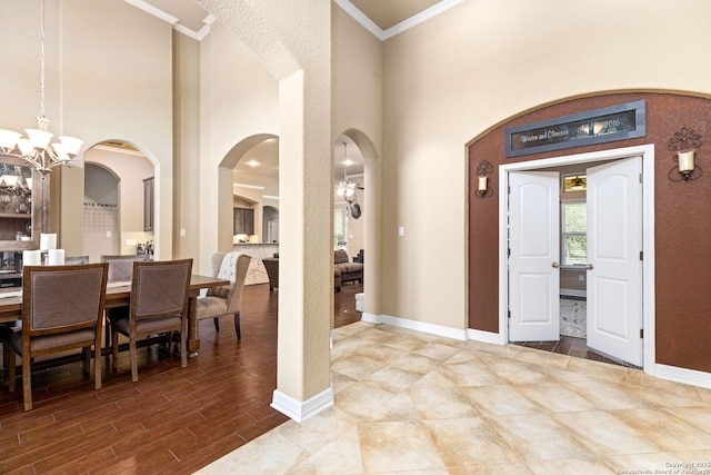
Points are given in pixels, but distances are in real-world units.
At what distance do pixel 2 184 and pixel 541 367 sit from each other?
6268 millimetres

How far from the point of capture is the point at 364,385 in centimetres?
272

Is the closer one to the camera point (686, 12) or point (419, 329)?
point (686, 12)

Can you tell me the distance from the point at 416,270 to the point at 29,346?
151 inches

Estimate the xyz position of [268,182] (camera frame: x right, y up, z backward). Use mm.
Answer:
(-2954, 1844, -10859)

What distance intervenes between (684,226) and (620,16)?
2.03 meters

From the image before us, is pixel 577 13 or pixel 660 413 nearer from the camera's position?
pixel 660 413

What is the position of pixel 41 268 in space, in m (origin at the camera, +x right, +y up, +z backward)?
(-2.15, -0.21, -2.19)

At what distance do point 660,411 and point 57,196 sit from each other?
22.0 feet

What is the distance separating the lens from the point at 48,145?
3.26 meters

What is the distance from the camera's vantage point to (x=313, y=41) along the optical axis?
228 cm

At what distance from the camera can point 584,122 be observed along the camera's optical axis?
3.26 m

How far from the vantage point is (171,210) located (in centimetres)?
523

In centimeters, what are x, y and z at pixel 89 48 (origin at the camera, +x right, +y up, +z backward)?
(-369, 262, -445)

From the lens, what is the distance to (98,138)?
4488mm

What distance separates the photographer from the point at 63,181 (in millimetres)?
4262

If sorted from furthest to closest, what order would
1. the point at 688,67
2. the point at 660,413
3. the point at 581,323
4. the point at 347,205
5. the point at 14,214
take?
the point at 347,205
the point at 581,323
the point at 14,214
the point at 688,67
the point at 660,413

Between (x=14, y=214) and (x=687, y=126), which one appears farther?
(x=14, y=214)

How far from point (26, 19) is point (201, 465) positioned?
561cm

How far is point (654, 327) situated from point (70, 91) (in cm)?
722

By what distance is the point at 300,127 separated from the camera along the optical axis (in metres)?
2.20

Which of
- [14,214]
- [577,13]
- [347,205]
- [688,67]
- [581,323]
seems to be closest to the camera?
[688,67]

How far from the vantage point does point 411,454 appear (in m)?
1.86
